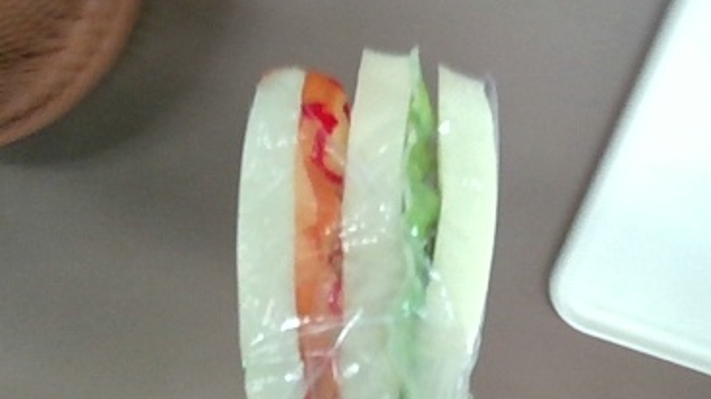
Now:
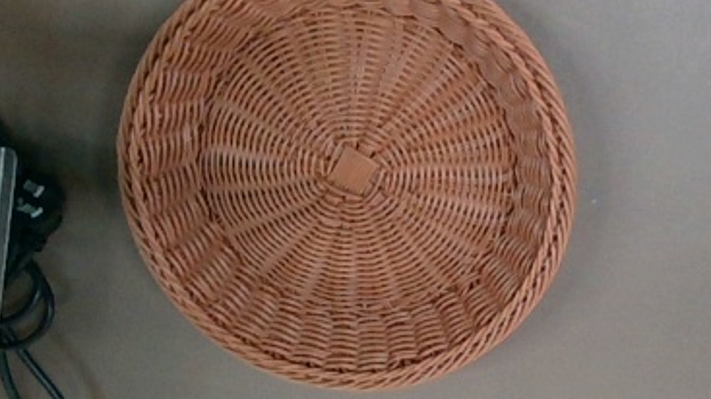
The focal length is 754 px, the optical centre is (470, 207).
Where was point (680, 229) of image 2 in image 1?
[321, 32]
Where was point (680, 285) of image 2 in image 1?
hidden
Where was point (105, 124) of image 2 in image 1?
out of view
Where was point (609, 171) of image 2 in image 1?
out of view
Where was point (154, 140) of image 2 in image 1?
out of view
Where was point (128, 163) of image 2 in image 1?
out of view
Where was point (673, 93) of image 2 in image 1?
out of view
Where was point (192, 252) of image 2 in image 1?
out of view
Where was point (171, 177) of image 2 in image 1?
out of view
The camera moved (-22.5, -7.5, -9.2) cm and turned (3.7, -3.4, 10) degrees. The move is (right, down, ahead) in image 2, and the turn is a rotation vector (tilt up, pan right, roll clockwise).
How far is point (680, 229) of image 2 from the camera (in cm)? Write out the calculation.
In image 1: (321, 32)
Lens distortion: small
With the camera's turn undone = (321, 32) rotated by (-3.7, 3.4, -10) degrees = (345, 108)
Disparity in x = 345 − 680 = -335 px
Pixels from centre = 345 − 470 = -125 px
Depth = (focal length × move right − pixels from centre × move ahead) / disparity = (754 × (-22.5) − (-125) × (-9.2)) / (-335) = (-16965 − 1150) / (-335) = -18115 / (-335) = 54.1 cm
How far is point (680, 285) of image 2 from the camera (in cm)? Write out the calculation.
In image 1: hidden, so can't triangulate
Estimated depth ≈ 55.3 cm
